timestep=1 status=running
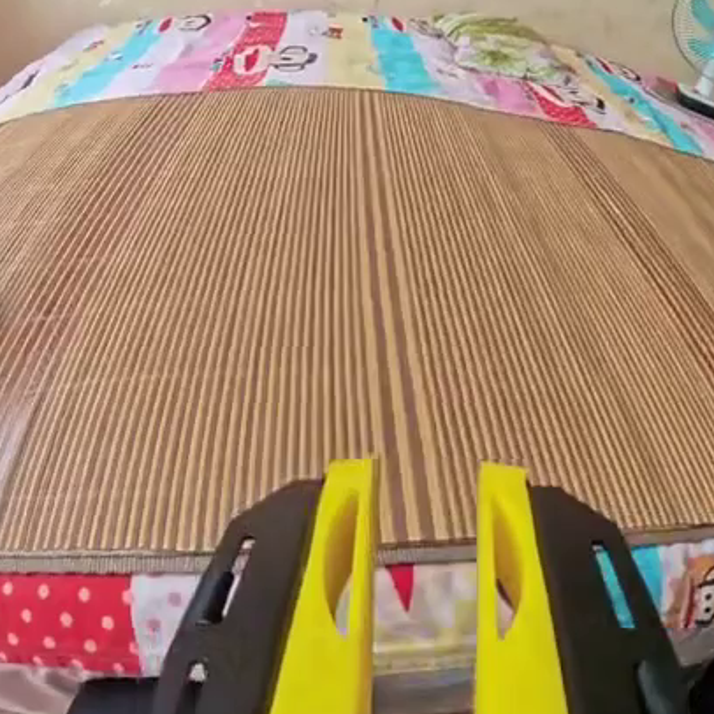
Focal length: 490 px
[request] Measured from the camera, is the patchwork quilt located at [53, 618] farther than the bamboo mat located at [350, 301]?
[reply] No.
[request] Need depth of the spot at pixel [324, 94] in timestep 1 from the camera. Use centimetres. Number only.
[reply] 80.8
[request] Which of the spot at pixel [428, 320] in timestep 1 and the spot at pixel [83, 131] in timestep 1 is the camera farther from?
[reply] spot at pixel [83, 131] in timestep 1
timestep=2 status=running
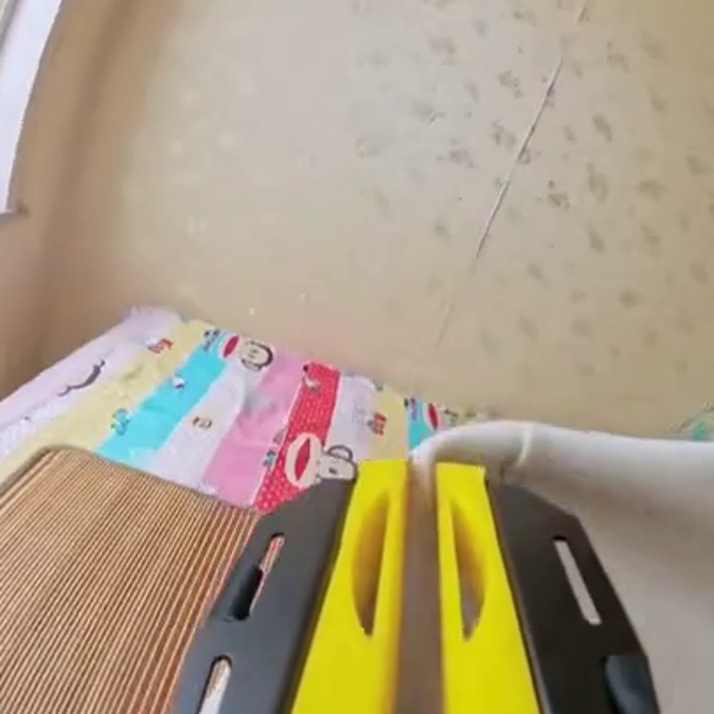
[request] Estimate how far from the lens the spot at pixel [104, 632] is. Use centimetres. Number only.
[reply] 54.4
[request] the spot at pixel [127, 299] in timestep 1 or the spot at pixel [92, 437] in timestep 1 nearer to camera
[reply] spot at pixel [92, 437] in timestep 1
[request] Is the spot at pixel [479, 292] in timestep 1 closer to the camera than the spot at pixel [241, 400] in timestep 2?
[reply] Yes.
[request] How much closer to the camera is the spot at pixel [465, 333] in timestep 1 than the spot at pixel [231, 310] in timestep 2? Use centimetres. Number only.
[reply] 111.2
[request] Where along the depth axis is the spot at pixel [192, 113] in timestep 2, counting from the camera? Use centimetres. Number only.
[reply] 137.4
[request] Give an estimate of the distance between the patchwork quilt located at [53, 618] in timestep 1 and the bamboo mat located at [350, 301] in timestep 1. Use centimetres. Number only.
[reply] 32.4
